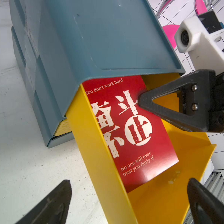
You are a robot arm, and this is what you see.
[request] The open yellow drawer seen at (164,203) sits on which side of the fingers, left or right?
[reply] I'm going with right.
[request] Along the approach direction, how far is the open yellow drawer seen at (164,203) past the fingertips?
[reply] 19 mm more.
